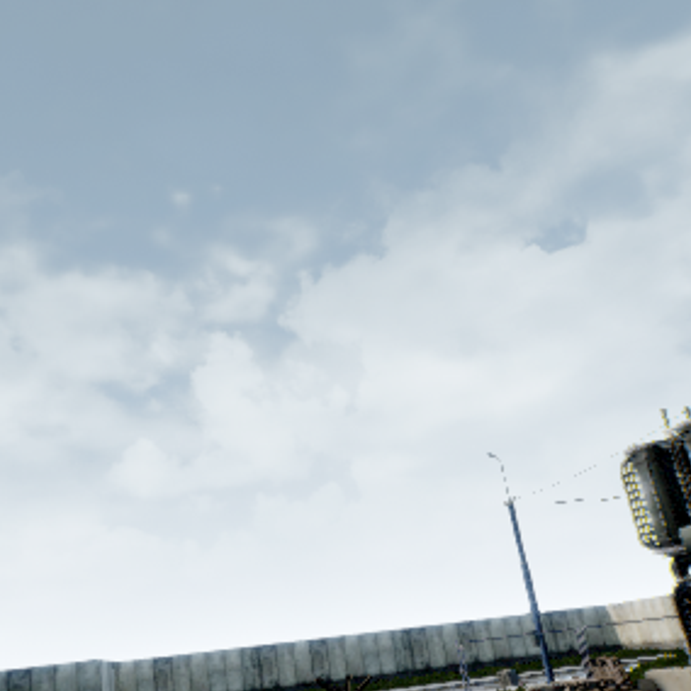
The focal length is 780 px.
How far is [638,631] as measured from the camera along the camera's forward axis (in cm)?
5690

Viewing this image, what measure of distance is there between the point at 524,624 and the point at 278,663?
18497mm

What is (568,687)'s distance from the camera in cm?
2147

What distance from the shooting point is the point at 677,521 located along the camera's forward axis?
21530mm

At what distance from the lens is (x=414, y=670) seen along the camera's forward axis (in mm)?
55782

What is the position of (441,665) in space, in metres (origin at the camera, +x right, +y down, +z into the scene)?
(6.46, 23.32, 56.32)

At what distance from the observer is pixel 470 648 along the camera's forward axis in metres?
57.3

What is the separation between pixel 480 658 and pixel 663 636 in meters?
12.2

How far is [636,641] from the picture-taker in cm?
5725

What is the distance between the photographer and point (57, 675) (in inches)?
1564

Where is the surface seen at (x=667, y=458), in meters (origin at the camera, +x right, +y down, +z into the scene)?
(8.55, 3.24, 22.18)

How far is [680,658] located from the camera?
1248 inches

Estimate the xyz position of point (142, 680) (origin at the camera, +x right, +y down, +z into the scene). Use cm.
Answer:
(-1418, 2327, 5152)

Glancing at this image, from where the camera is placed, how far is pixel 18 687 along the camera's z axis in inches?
1539
